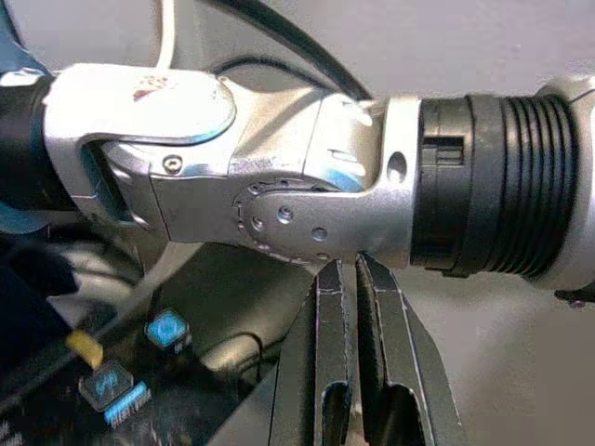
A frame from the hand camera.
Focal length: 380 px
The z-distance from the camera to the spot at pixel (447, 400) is 6.5 cm.
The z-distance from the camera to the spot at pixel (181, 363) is 19.6 cm.
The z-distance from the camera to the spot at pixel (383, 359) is 7.0 cm.
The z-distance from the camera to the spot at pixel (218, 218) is 12.7 cm.
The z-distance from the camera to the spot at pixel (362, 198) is 10.4 cm.
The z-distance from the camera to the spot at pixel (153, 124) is 11.6 cm.
